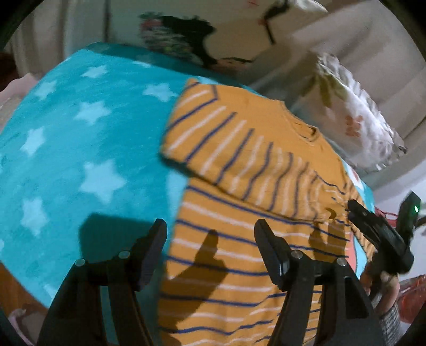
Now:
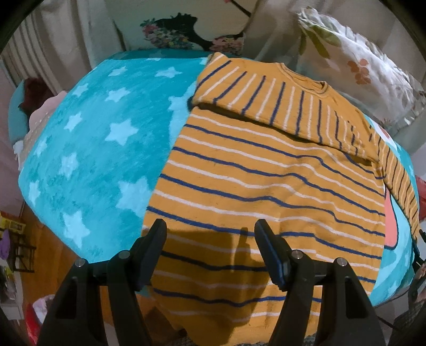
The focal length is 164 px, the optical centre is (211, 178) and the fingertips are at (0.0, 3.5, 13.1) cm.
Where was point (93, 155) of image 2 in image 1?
[66, 210]
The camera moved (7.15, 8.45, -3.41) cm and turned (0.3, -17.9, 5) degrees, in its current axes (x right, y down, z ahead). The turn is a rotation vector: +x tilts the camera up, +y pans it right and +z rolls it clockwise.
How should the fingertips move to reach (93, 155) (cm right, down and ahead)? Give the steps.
Same point in image 1: (66, 210)
Lens distortion: too large to triangulate
Depth by eye: about 20.5 cm
Right of the camera: about -18.3 cm
Down from the camera: about -3.5 cm
From the fingertips = (right, down, depth) - fingertips = (-18.3, -3.5, 20.5) - (0.0, 3.5, 13.1) = (-18.3, -7.0, 7.4) cm
Between the fingers? no
